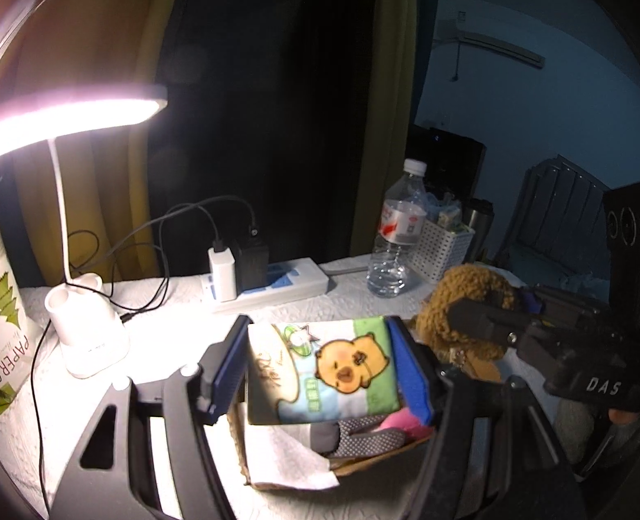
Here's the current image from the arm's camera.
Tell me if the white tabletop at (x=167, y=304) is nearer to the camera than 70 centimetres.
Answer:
yes
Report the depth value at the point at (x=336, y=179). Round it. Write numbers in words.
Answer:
ninety-seven centimetres
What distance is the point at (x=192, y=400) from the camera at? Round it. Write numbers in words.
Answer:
six centimetres
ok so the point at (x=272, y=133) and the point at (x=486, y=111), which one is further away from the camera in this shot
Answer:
the point at (x=486, y=111)
